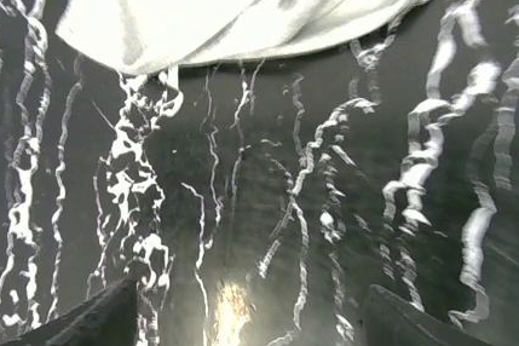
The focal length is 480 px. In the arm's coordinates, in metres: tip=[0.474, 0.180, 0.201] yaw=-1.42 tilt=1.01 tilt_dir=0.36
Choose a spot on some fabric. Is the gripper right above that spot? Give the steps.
Fabric: pixel (156, 4)
Where the gripper would land: (335, 288)
Gap right in the image ≈ -0.118 m
Gap up in the image ≈ 0.208 m
Image right, in the arm's axes = (cos(yaw), sin(yaw)) = (cos(-1.42), sin(-1.42)) = (0.150, -0.989)
Image up, in the arm's axes = (-sin(yaw), cos(yaw)) = (0.989, 0.150)
Move = gap right × image right + gap up × image up = -0.118 × (0.150, -0.989) + 0.208 × (0.989, 0.150) = (0.188, 0.148) m
New position = tip + move = (0.474, 0.180) + (0.188, 0.148) = (0.662, 0.328) m
Length of the move = √(0.188² + 0.148²) = 0.239 m
Lined up (within 0.02 m)? 0.239 ≥ 0.02, so no
